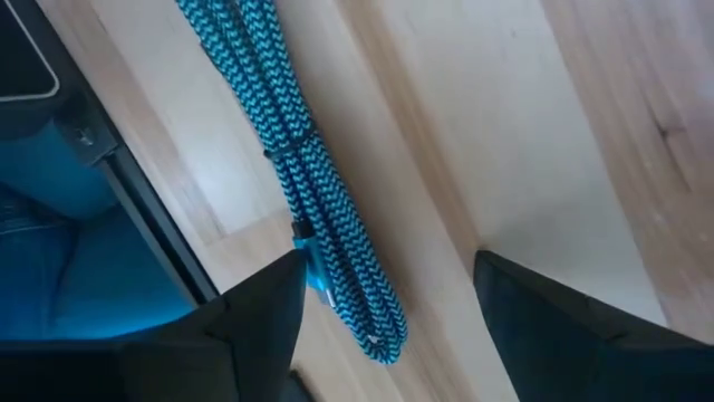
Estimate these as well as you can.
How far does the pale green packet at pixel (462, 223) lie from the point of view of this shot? No pale green packet in view.
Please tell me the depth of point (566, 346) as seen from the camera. 6.8 cm.
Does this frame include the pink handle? No.
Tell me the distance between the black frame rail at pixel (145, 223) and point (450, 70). 12.2 cm.
